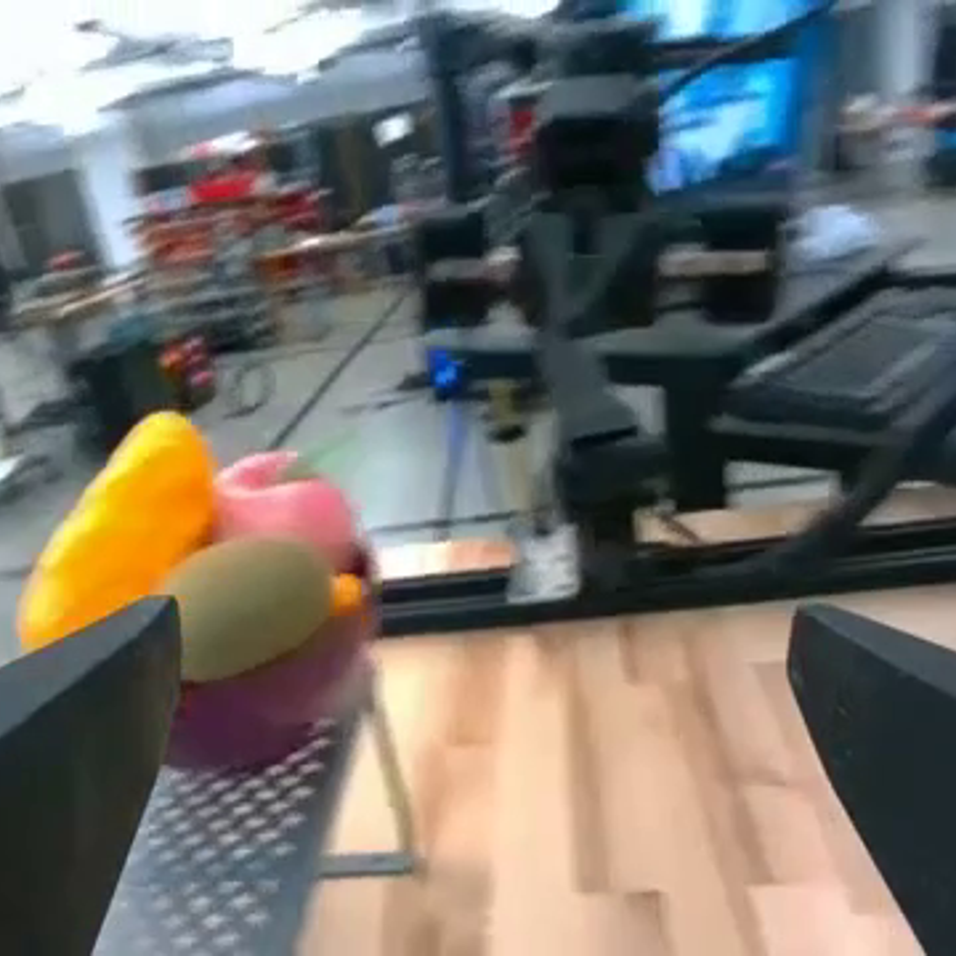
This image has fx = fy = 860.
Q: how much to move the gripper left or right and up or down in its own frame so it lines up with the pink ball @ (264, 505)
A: Left 0.074 metres, down 0.078 metres.
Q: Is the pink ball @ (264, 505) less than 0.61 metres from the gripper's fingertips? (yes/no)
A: Yes.
